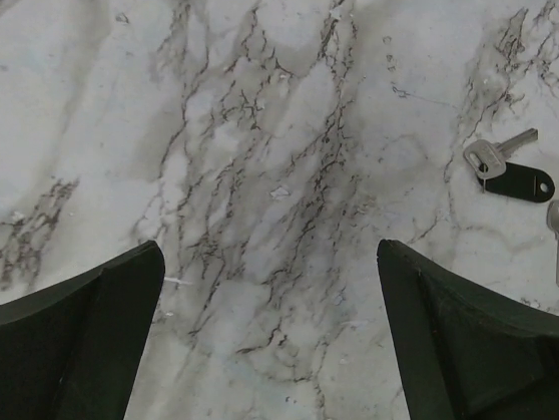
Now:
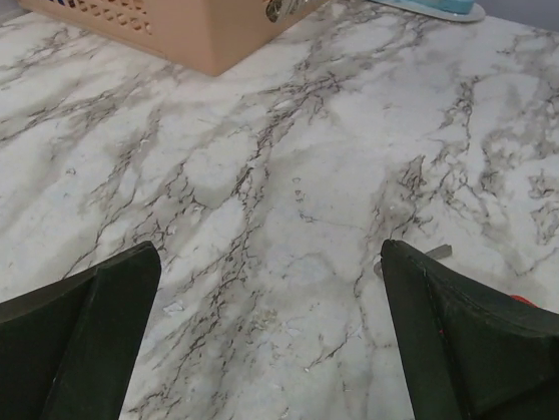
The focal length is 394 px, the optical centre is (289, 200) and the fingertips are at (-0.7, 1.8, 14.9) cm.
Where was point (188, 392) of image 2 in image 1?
[307, 268]
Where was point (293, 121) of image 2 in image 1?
out of view
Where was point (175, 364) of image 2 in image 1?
[292, 245]
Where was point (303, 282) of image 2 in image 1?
[398, 166]
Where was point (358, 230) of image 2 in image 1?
[451, 108]
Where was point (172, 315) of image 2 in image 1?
[281, 199]
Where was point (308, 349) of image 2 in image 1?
[403, 230]
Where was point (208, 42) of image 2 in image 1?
out of view
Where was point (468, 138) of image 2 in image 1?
out of view
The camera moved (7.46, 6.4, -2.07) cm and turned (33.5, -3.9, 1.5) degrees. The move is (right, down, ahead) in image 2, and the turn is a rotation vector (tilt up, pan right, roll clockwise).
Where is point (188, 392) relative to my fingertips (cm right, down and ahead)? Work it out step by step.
In image 1: (307, 268)
Lens distortion: small
Corrected for the turn = (307, 268) rotated by (-33.5, 3.9, -1.5) degrees = (352, 572)
Parallax in y = 572 − 392 = 180 px
Pixels from centre = 572 − 200 = 372 px
Depth = (focal length × move down − pixels from centre × move ahead) / parallax = (394 × 6.4 − 372 × (-2.07)) / 180 = (2521.6 − (-770.04)) / 180 = 3291.64 / 180 = 18.3 cm
Right of the camera = (x − centre x) × depth / focal length = (188 − 289) × 18.3 / 394 = -4.7 cm
Down from the camera = (y − centre y) × depth / focal length = (392 − 200) × 18.3 / 394 = 8.9 cm
Offset = (right, down, depth) − fingertips = (-4.7, 8.9, 18.3) − (-0.7, 1.8, 14.9) = (-4.0, 7.1, 3.4) cm
Would closing now pinch that exact spot? no
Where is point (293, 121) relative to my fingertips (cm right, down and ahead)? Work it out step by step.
In image 1: out of view, so can't triangulate
Depth by eye ≈ 32.9 cm
Right of the camera = (x − centre x) × depth / focal length = (293 − 289) × 32.9 / 394 = 0.3 cm
Down from the camera = (y − centre y) × depth / focal length = (121 − 200) × 32.9 / 394 = -6.6 cm
Offset = (right, down, depth) − fingertips = (0.3, -6.6, 32.9) − (-0.7, 1.8, 14.9) = (1.0, -8.4, 18.0) cm
Would closing now pinch that exact spot? no
